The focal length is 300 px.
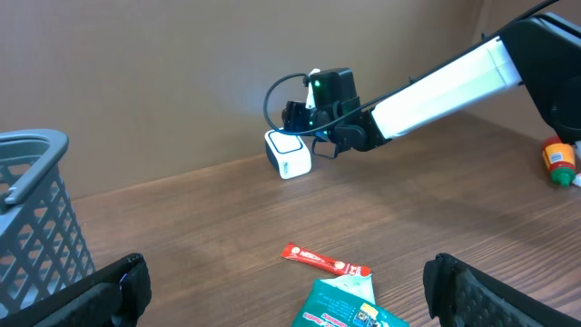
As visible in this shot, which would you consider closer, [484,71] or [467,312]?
[467,312]

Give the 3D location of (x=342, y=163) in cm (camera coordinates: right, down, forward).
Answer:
(13.9, -0.4, 79.6)

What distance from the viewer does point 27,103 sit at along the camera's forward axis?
1.869 feet

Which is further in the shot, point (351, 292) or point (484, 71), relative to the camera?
point (351, 292)

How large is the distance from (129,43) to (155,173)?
0.31 m

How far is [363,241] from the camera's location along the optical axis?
55.9 cm

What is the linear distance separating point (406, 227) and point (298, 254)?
22.7cm

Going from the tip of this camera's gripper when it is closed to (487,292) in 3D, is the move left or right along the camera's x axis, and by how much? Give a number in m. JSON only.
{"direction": "right", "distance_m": 0.048}

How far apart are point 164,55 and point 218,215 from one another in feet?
1.19

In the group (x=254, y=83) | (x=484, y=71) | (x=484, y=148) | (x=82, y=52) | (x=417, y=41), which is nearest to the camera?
(x=484, y=71)

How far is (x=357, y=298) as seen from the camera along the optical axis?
0.40 metres

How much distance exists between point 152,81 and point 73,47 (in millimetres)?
149

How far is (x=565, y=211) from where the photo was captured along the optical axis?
2.005ft

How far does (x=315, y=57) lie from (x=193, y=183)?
0.46 metres

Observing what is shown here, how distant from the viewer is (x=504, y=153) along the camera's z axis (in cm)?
81.8

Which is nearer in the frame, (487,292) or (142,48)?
(487,292)

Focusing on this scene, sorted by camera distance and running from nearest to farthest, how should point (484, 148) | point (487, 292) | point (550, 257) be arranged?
point (487, 292) → point (550, 257) → point (484, 148)

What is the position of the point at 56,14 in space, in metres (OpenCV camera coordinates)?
(-0.424, -0.270, 0.527)

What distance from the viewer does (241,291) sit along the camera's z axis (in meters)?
0.47

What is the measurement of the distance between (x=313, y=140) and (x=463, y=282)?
0.77m

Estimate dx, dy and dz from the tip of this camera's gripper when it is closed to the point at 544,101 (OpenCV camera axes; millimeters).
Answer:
(242, -94, 183)

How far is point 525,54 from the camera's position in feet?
0.90

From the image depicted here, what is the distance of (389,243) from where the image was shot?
55.0 centimetres

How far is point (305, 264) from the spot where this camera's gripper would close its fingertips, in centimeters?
44.4

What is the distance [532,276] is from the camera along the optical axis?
1.577 ft

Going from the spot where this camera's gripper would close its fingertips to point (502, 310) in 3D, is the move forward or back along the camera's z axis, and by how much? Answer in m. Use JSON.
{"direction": "back", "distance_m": 0.031}

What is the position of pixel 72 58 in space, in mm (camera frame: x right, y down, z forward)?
(-426, -206, 567)
